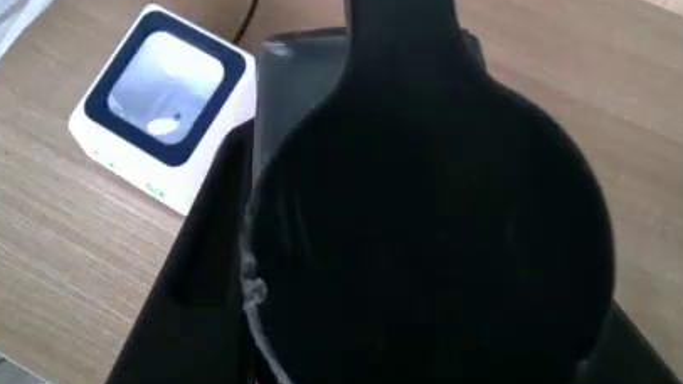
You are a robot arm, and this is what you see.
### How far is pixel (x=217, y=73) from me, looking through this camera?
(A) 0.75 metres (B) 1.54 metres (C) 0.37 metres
C

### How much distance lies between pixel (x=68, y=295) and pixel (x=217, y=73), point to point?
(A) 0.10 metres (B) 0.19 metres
B

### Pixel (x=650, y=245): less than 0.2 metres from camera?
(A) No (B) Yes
A

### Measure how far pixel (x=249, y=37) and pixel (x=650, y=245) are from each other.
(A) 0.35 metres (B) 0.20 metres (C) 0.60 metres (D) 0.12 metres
A

